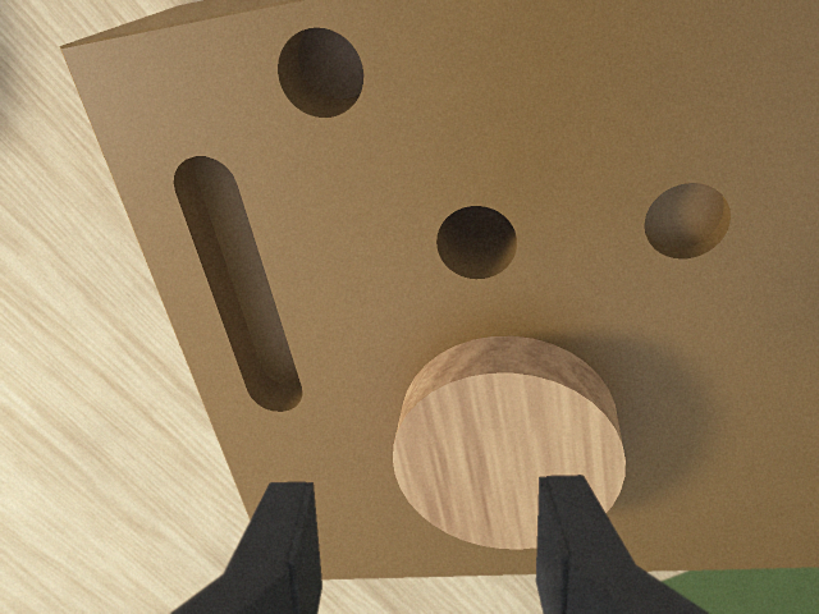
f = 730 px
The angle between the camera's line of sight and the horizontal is 59 deg.
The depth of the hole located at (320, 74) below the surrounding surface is 15 mm.
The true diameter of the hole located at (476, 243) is 17 mm.
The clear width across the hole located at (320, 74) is 17 mm.
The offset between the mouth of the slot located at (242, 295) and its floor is 11 mm.
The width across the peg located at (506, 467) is 51 mm.
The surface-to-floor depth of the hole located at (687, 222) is 6 mm.
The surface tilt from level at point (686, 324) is 0 deg.
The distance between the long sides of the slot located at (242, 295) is 14 mm.
